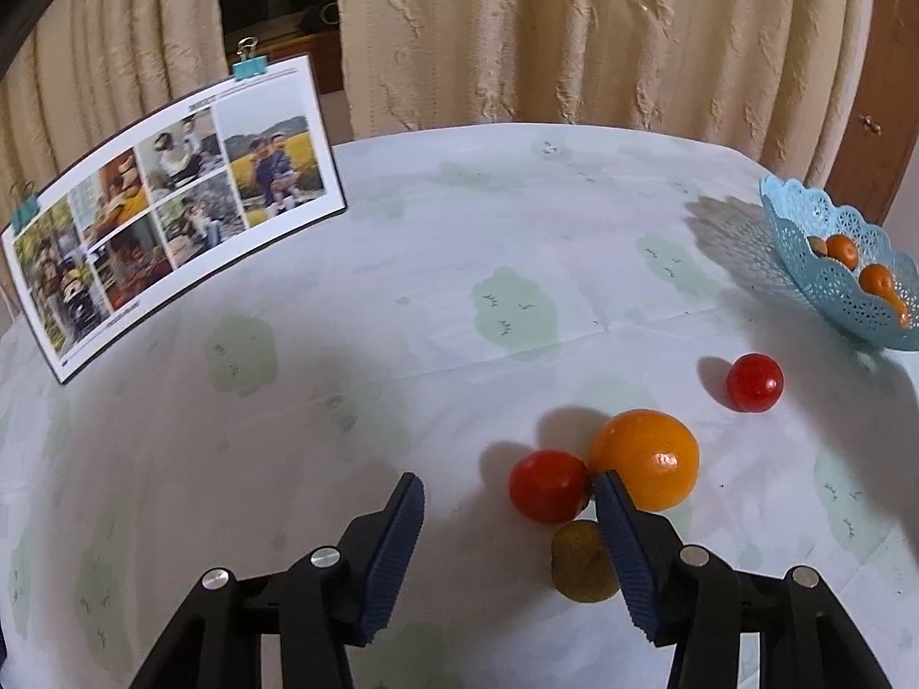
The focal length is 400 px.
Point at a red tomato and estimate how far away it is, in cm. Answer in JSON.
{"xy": [551, 487], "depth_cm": 12.1}
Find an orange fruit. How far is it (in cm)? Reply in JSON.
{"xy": [654, 454], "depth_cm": 11.9}
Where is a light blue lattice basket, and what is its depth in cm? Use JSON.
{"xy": [797, 211], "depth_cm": 28.2}
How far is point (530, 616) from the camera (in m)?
0.115
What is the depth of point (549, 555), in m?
0.128
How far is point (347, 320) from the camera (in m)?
0.198
